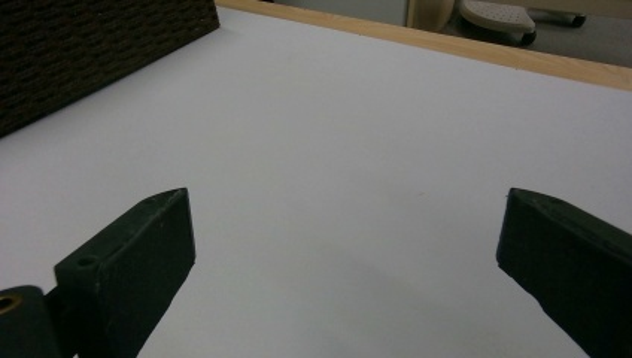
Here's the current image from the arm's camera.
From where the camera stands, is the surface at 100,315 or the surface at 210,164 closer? surface at 100,315
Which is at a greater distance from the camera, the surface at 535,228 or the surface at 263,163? surface at 263,163
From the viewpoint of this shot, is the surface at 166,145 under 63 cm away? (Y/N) Y.
